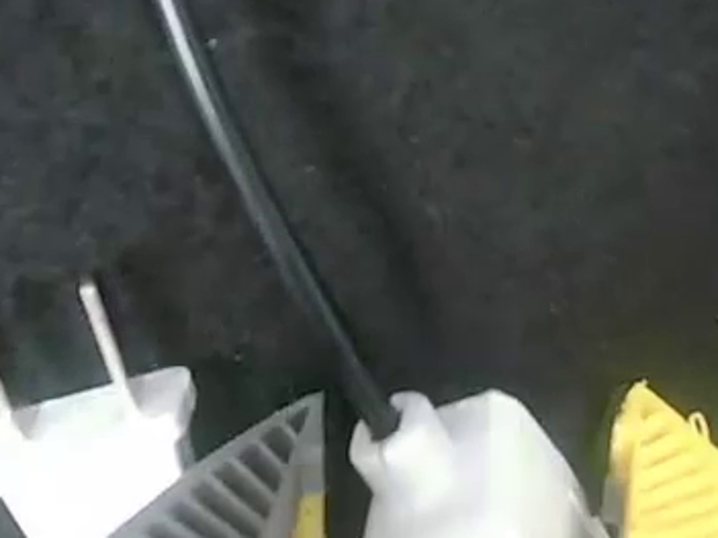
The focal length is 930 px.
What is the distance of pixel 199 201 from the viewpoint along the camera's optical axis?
0.342 feet

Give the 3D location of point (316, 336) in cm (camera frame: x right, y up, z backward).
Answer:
(-0.5, -0.8, -11.0)

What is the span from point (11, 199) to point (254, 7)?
0.109ft

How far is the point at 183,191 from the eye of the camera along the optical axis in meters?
0.104

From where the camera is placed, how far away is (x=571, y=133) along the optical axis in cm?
10.1

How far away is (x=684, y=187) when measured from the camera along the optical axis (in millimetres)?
102

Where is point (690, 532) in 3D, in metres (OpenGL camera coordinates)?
(0.034, -0.027, -0.093)

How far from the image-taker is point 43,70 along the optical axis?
0.099m

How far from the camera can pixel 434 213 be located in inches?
4.15

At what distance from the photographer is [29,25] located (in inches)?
3.85

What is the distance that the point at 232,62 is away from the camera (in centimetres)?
10.0

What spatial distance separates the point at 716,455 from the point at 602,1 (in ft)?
0.169

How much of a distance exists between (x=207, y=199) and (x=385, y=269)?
0.069ft

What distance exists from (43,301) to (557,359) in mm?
59

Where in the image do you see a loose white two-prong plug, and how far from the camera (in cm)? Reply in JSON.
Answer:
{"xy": [74, 446], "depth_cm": 10.5}
